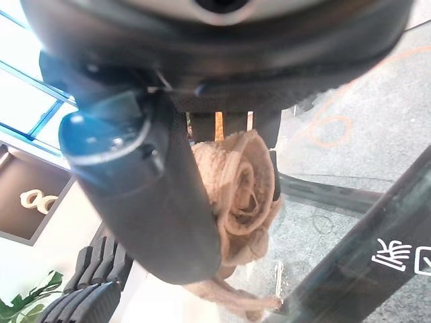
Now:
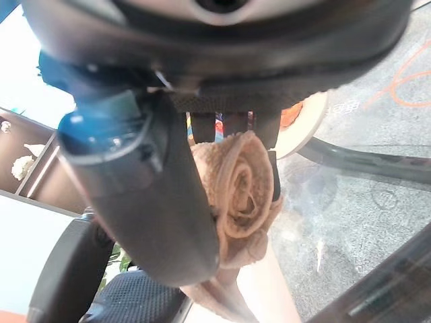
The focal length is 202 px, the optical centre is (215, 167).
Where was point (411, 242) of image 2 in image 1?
[321, 267]
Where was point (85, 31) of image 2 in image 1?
on the gripper
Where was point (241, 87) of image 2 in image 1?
on the gripper
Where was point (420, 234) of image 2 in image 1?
[328, 260]
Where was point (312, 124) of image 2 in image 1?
hidden
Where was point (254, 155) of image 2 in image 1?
moved
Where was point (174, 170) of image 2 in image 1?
on the gripper
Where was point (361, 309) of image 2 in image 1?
out of view
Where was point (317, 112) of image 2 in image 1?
hidden
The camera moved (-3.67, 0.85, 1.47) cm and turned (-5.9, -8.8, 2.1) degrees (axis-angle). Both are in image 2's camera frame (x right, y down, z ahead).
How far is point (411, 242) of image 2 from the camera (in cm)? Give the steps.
In image 1: (321, 267)
Lens distortion: small
Corrected for the turn = (321, 267) rotated by (5.9, 8.8, -2.1) degrees = (362, 246)
Shift in x = 362 - 411 = -49 px
Pixels from centre = 362 - 215 = 147 px
Depth = (focal length × move right - pixels from centre × move ahead) / shift = (202 × (-3.67) - 147 × 1.47) / (-49) = (-741.34 - 216.09) / (-49) = -957.43 / (-49) = 19.5 cm
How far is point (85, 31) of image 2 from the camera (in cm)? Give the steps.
In image 1: it moves with the camera, so can't triangulate
Depth by eye ≈ 4.0 cm
